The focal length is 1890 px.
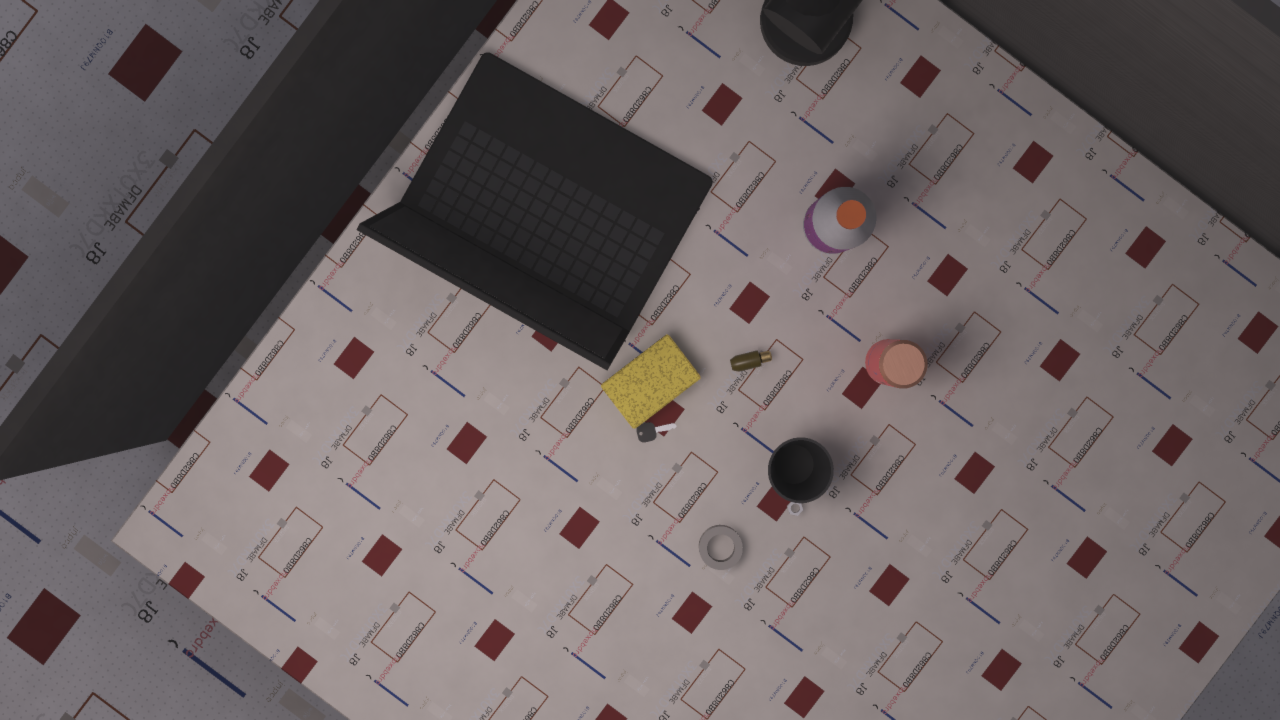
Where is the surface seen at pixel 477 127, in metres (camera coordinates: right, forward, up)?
(-0.187, 2.169, 0.267)

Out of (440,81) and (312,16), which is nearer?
(312,16)

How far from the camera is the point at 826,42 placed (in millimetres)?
2020

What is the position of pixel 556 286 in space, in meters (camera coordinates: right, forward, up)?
(-0.096, 2.172, 0.085)

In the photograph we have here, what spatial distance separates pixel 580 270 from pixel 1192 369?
717 mm

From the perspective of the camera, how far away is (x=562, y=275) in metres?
2.171

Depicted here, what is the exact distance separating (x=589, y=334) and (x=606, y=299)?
0.392 ft

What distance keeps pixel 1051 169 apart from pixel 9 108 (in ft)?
5.308

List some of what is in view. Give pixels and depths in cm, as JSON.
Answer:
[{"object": "plug", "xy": [749, 360], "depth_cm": 216.6}]

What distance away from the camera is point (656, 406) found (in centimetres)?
214.8

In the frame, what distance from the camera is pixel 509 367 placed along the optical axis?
2.186m

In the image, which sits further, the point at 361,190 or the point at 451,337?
the point at 361,190

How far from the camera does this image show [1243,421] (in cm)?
218.7

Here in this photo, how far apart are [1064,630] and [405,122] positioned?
1297 mm

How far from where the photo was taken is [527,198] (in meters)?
2.169

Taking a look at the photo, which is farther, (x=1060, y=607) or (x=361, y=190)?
(x=361, y=190)

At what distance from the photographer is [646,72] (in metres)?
2.180

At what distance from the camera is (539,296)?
2.101 metres
